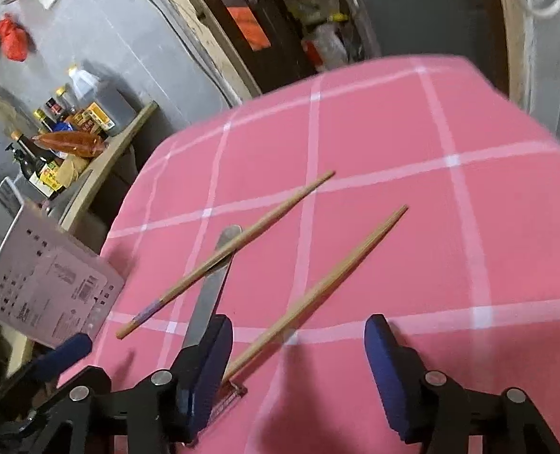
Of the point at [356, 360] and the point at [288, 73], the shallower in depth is the point at [356, 360].
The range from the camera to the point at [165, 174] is 32.8 cm.
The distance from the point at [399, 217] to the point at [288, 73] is 133.9 cm.
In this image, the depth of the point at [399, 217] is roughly 15.1 cm.
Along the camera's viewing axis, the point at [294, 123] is 24.4 cm out.
